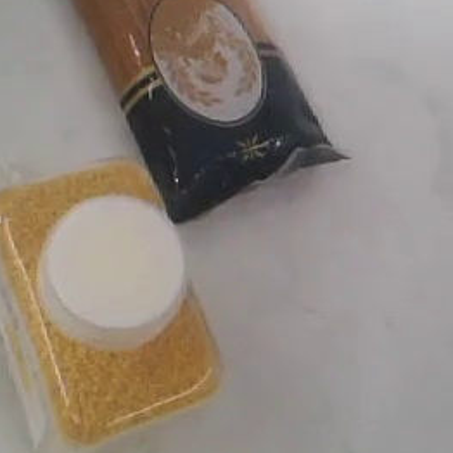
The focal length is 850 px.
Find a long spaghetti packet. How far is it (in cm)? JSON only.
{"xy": [158, 25], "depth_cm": 40.6}
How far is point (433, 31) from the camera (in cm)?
47.6
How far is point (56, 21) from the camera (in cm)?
42.6
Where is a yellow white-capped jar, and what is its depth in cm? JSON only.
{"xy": [102, 320], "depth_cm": 22.2}
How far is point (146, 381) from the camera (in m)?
0.246
